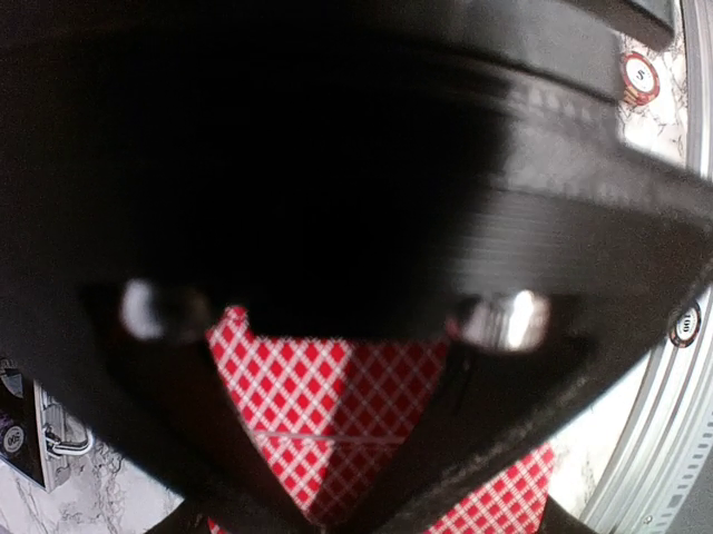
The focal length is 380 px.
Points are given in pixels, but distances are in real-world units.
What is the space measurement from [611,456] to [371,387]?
0.28 metres

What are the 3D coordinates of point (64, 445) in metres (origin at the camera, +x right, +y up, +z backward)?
(-0.239, -0.137, -0.213)

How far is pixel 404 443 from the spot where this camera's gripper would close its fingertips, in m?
0.05

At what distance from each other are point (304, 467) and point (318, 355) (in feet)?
0.06

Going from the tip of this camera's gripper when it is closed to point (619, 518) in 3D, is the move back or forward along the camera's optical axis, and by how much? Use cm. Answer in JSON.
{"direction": "forward", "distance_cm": 13.6}

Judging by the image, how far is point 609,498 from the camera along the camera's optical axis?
227 millimetres

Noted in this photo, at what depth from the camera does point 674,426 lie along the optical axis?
0.22m

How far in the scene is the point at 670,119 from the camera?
20.5 cm

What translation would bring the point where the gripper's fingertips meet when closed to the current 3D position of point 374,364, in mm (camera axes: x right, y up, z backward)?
(1, 40, 40)

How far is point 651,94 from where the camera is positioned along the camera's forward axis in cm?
19.0

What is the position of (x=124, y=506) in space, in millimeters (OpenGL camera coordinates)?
(-208, -202, -238)

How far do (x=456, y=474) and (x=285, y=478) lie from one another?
2.9 centimetres

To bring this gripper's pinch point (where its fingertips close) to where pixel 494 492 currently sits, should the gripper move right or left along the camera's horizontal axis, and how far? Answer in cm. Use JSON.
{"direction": "right", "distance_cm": 2.1}

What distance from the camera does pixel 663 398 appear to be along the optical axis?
0.725 feet

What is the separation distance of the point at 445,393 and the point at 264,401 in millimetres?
26

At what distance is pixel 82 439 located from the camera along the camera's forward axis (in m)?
0.23

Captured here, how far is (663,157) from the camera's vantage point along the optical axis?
208 millimetres

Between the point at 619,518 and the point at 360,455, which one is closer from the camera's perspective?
the point at 360,455

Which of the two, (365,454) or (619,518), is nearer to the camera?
(365,454)

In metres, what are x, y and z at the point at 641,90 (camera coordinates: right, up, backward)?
(0.193, 0.128, -0.190)

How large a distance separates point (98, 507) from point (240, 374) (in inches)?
13.95

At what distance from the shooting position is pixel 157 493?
0.23m

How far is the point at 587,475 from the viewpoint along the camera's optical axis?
22.6 cm

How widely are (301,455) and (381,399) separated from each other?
0.61 inches
